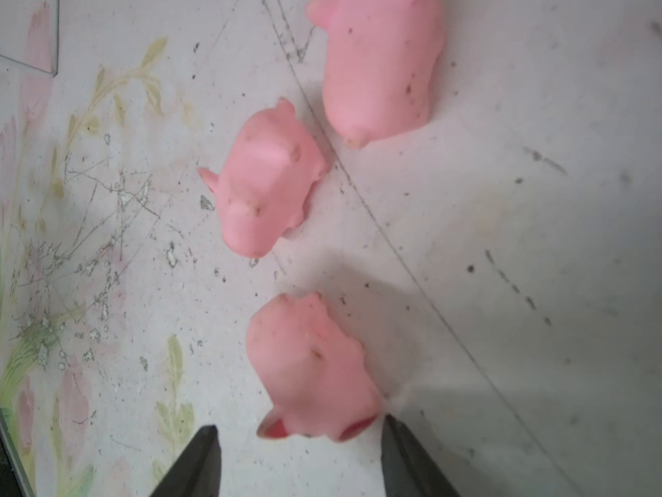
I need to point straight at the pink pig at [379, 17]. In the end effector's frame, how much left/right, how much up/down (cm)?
1.9 right / 10.0 up
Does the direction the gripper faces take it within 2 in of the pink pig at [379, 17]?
no
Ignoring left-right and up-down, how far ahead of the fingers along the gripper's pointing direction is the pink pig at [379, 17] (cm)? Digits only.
3.4
